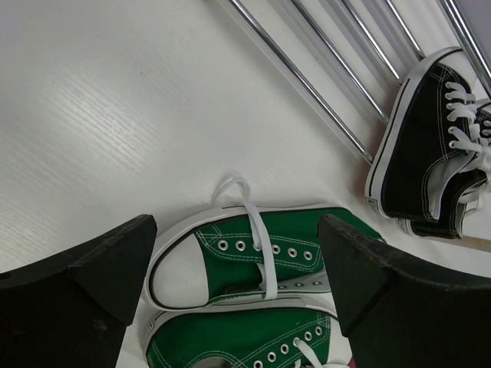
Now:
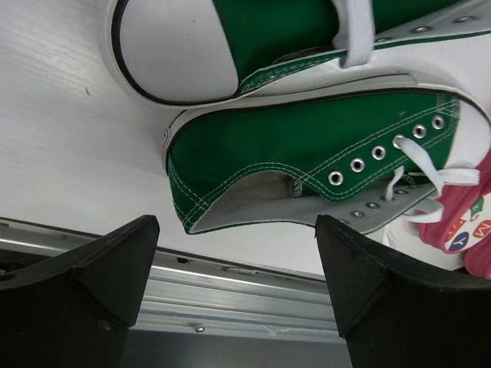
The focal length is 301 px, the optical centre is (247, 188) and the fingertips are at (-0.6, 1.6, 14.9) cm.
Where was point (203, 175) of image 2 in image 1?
[177, 356]
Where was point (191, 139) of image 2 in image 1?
[170, 330]
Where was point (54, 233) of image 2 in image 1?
out of view
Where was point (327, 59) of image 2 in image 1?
[255, 294]
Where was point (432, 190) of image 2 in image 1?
out of view
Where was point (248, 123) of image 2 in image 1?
[207, 322]
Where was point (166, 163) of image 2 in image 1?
[147, 349]
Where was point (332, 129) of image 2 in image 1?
[256, 331]
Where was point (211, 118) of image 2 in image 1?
[184, 316]
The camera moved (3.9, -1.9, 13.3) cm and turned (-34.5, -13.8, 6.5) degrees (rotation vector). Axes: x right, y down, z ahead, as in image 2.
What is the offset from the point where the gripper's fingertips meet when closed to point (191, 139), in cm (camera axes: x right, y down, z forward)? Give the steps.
Match in image 1: (170, 330)
Lens distortion: small
With the camera's turn undone = (170, 330) rotated by (34.5, 13.8, -6.5) degrees = (254, 140)
Shift in x = 254 - 191 = 63 px
Pixels from centre = 254 - 247 = 7 px
Depth = (focal length · move right - pixels from centre · move ahead) / shift = (301 · 3.9 - 7 · 13.3) / 63 = (1173.9 - 93.1) / 63 = 1080.8 / 63 = 17.2 cm
Right of the camera = (x - centre x) · depth / focal length = (191 - 247) · 17.2 / 301 = -3.2 cm
Down from the camera = (y - centre y) · depth / focal length = (139 - 188) · 17.2 / 301 = -2.8 cm
From the fingertips = (right, down, depth) - fingertips = (-3.2, -2.8, 17.2) - (-0.6, 1.6, 14.9) = (-2.6, -4.4, 2.3) cm
Would the fingertips close on that exact spot? no
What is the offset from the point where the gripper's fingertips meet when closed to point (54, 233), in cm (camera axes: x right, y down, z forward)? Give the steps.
Match in image 1: out of view, so can't triangulate
Depth ≈ 22.1 cm
Right of the camera ≈ -14.4 cm
Down from the camera ≈ 3.4 cm
From the fingertips = (right, down, depth) - fingertips = (-14.4, 3.4, 22.1) - (-0.6, 1.6, 14.9) = (-13.8, 1.8, 7.2) cm
Would the fingertips close on that exact spot? no
